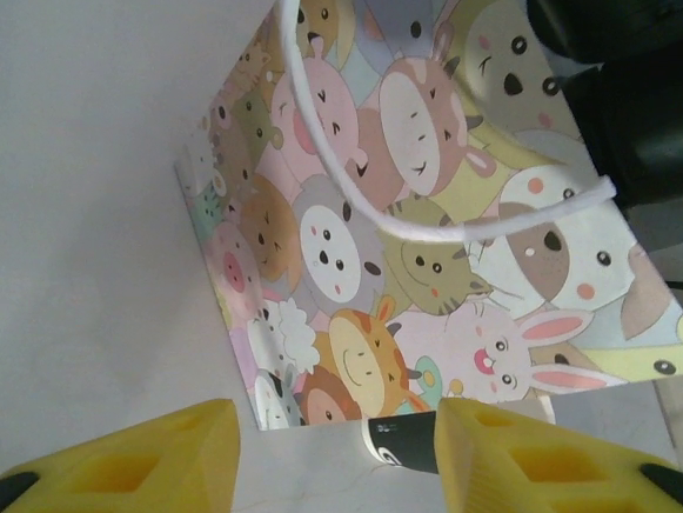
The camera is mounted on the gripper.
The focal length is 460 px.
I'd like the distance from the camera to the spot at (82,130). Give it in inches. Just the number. 12.2
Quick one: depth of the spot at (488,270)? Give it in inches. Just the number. 6.8
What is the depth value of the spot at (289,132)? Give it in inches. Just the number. 8.9
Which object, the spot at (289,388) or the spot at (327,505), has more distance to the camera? spot at (327,505)
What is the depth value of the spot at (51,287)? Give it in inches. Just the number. 10.6
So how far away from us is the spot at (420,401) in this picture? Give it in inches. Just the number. 8.5
